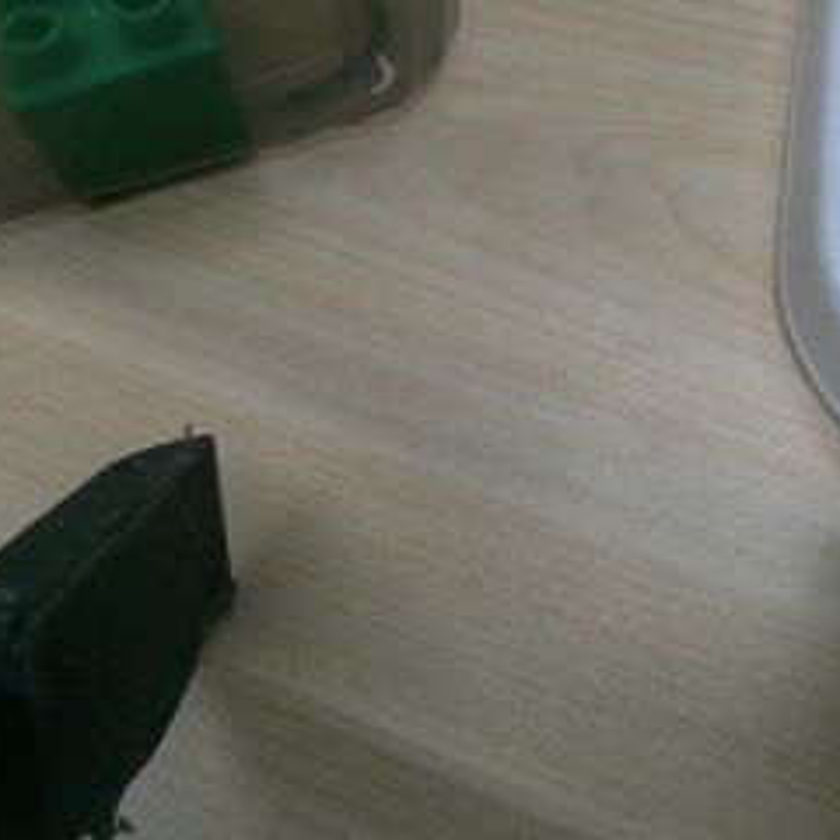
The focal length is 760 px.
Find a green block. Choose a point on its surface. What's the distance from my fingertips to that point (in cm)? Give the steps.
Where the fingertips would meet: pixel (555, 464), depth ~ 11.2 cm
Green block: pixel (117, 89), depth ~ 11.4 cm
Ahead = object depth - fingertip depth = 11.4 - 11.2 = 0.2 cm
Right of the fingertips ~ -6.6 cm
Down from the fingertips ~ -5.6 cm
Distance = sqrt(ahead**2 + right**2 + down**2) = sqrt(0.2**2 + (-6.6)**2 + (-5.6)**2) = 8.7 cm
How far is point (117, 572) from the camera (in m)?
0.06
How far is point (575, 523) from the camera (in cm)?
10.3
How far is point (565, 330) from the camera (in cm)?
11.7
